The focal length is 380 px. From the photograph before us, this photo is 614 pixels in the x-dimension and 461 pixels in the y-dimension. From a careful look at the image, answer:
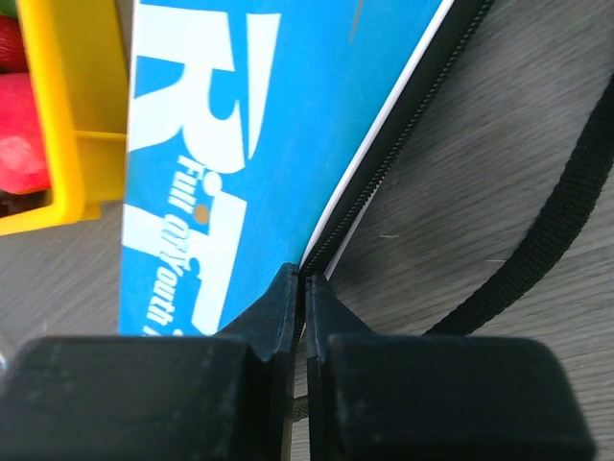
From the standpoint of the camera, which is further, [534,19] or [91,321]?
[91,321]

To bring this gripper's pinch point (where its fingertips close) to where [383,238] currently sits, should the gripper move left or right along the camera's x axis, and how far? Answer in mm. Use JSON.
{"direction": "right", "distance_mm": 37}

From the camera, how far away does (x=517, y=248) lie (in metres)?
0.141

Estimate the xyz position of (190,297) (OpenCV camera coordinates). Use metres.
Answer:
(-0.070, 0.040, 0.221)

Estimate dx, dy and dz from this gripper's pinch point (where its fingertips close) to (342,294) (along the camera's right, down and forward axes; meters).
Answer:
(0.019, 0.014, 0.036)

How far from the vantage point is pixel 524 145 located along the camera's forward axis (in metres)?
0.136

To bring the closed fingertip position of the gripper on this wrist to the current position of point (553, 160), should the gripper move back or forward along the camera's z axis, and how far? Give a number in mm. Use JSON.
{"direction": "back", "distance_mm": 18}

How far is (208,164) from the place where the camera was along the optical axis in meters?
0.199

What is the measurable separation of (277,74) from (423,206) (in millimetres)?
88

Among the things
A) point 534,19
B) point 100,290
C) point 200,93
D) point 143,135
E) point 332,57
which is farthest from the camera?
point 100,290

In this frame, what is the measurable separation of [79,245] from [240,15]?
0.822 ft

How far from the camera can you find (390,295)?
0.172m

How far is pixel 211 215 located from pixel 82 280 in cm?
20.0

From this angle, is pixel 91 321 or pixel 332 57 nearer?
pixel 332 57

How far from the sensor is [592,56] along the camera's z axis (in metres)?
0.122

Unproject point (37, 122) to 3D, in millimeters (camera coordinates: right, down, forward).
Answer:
(-151, -60, 207)

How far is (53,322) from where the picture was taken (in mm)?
372

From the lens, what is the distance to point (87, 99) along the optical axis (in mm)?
220

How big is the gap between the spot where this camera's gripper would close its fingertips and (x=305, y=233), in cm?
2.9

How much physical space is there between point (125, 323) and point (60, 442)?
0.834ft

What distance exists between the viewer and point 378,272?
17.4 cm

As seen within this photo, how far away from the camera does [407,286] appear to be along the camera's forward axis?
167mm

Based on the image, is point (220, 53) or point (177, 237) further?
point (177, 237)

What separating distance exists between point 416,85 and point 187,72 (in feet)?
0.414

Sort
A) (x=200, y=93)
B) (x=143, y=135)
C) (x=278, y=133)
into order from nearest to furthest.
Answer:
(x=278, y=133)
(x=200, y=93)
(x=143, y=135)

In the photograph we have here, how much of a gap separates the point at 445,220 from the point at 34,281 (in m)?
0.415

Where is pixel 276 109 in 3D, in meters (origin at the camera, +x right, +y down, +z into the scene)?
(-0.015, -0.056, 0.173)
